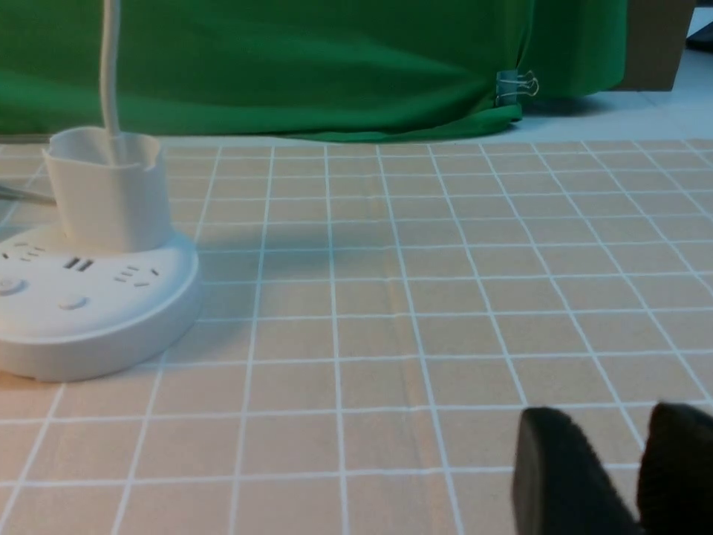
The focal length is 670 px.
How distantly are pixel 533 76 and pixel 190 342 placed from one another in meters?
0.433

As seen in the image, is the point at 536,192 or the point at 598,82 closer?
the point at 536,192

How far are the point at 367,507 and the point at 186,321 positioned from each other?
0.159m

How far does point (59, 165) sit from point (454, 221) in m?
0.272

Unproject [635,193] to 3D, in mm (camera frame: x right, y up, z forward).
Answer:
(226, 60, 549)

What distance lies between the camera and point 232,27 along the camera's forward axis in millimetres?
604

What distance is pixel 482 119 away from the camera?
0.639 metres

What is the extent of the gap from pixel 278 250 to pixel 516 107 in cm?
30.2

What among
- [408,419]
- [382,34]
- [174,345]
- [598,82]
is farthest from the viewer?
[598,82]

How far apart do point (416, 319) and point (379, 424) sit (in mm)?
91

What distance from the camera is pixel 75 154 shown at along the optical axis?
0.406 meters

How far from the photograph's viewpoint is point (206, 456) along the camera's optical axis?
0.316 m

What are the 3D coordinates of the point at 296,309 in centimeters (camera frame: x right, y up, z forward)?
(-3.7, -2.6, 41.3)

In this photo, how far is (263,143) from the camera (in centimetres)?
62.5

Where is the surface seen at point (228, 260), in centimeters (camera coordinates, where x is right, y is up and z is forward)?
(-8.7, 0.5, 46.0)

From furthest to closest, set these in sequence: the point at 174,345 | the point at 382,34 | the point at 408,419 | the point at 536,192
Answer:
the point at 382,34 > the point at 536,192 > the point at 174,345 > the point at 408,419

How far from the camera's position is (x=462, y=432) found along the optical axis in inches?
13.00

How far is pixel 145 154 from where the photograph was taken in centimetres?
40.5

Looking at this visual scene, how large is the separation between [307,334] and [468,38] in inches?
14.01

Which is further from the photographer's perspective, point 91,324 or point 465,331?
point 465,331

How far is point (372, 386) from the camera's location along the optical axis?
14.05 inches

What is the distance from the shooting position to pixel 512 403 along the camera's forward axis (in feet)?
1.141

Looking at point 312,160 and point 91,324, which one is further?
point 312,160
